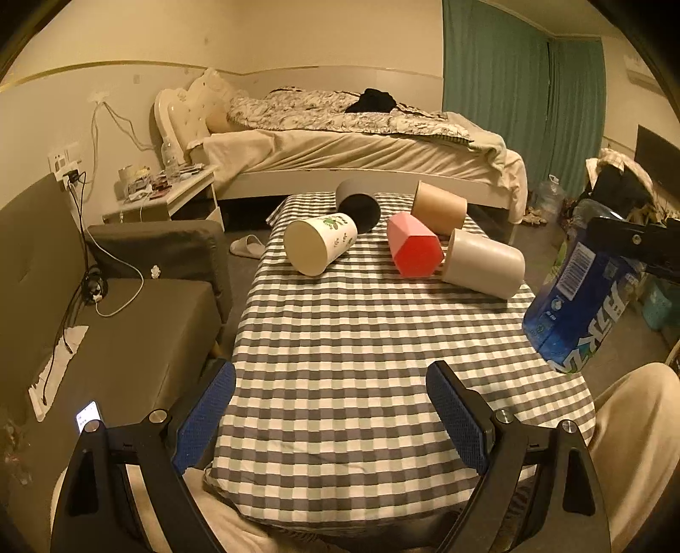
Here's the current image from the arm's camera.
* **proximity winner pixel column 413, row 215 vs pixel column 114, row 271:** Pixel column 413, row 215
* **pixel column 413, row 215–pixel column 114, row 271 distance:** 0.898 metres
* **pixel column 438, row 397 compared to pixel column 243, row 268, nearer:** Pixel column 438, row 397
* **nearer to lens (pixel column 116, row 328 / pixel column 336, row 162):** Pixel column 116, row 328
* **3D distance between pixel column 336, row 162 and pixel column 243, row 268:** 0.696 metres
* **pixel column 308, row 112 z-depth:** 1.355 metres
